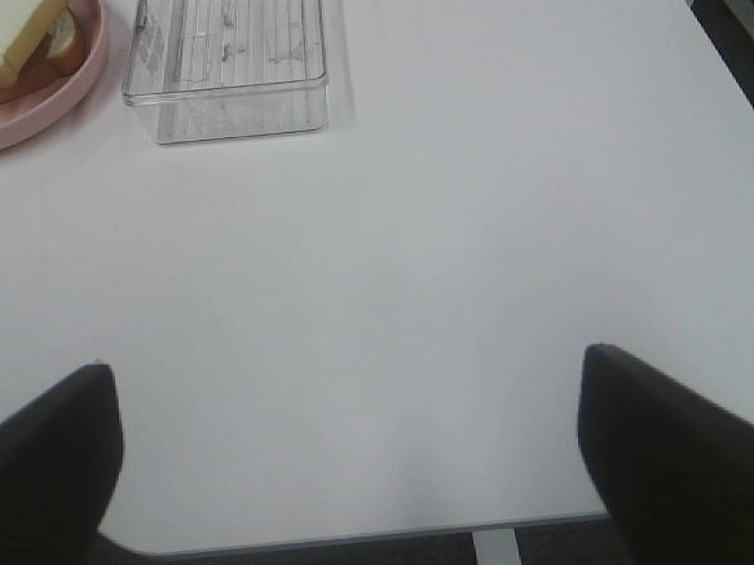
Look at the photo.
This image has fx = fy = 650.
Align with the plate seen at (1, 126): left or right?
Left.

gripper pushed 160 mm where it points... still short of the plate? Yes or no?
Yes.

